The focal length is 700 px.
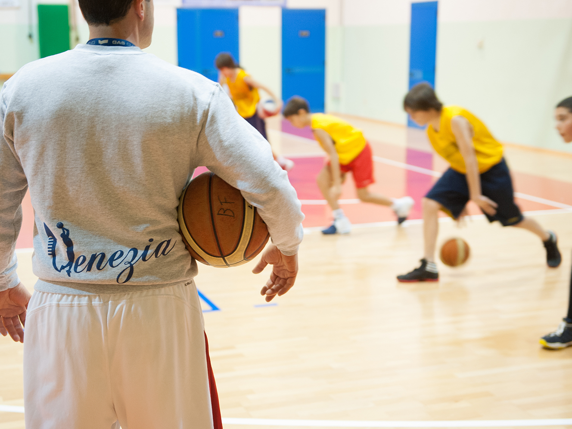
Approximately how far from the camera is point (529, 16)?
11.0m

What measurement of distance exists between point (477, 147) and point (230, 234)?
11.5ft

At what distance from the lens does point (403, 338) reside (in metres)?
3.90

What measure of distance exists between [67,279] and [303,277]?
3.59 metres

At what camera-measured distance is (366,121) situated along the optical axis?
52.0 feet

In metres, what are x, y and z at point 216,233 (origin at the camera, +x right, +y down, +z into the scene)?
(-0.16, 0.04, 1.59)

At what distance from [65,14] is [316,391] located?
1314cm

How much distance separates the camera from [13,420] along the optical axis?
2.90 meters

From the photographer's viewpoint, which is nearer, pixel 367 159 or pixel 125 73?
pixel 125 73

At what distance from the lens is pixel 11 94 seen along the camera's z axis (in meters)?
1.40

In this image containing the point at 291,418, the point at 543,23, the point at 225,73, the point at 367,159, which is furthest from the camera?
the point at 543,23

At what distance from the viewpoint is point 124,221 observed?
1.45 metres

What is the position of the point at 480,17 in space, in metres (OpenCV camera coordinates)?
(3.35, -3.38, 12.13)

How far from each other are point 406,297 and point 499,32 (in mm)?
8386

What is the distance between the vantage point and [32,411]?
1528 millimetres

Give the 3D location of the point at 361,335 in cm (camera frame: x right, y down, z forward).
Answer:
(43, 68, 393)

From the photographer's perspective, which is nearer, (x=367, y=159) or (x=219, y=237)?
(x=219, y=237)

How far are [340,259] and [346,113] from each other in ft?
39.8

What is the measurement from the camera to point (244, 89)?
812 centimetres

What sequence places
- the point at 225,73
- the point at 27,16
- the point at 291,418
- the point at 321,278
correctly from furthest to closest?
the point at 27,16
the point at 225,73
the point at 321,278
the point at 291,418

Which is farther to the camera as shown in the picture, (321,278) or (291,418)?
(321,278)

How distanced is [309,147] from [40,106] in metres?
10.3

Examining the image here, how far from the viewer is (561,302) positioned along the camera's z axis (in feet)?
14.9
